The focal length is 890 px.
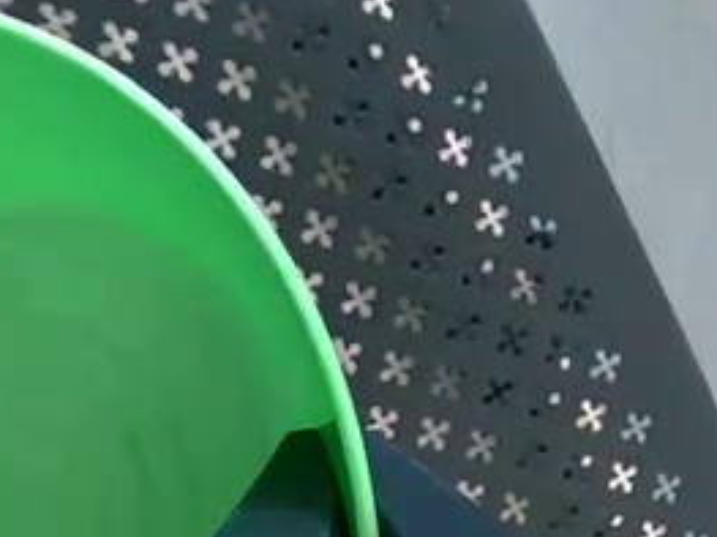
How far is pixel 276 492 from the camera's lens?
84mm

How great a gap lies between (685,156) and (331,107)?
4.354 ft

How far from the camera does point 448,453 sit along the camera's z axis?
18.2cm

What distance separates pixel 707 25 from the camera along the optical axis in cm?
139.9

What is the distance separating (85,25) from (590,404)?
0.126 m

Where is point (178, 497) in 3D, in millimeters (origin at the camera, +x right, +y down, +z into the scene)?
(-28, 35, 134)

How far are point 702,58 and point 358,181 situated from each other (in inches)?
53.48

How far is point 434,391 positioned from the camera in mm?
181

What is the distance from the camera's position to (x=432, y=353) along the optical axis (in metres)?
0.180

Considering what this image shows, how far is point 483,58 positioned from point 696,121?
132.2 centimetres

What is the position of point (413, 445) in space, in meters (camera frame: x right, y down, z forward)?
(0.011, 0.036, 0.180)

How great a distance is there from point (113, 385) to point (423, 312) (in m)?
0.069

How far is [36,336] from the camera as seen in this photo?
5.24 inches

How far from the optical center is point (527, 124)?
18.4 centimetres

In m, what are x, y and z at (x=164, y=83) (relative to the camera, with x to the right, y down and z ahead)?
(-0.036, -0.034, 0.162)

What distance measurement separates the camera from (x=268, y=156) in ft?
0.552

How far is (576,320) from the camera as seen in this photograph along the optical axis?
7.46 inches

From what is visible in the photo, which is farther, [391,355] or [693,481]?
[693,481]

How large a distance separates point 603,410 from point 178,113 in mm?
108
